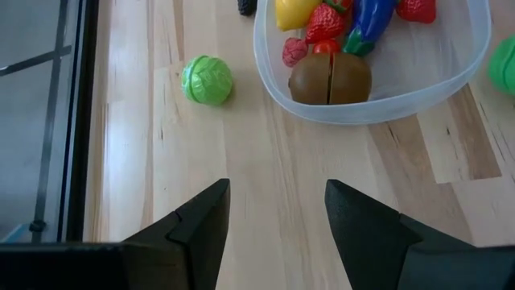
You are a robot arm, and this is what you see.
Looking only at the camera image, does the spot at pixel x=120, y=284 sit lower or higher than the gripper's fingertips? lower
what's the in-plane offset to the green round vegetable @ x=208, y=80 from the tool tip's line 5.9 cm left and 3.1 cm up
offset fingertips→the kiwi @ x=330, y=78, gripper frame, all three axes 4.4 cm right, 3.7 cm up and 11.0 cm forward
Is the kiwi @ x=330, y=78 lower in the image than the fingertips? no
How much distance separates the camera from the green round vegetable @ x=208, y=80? around 24.6 cm
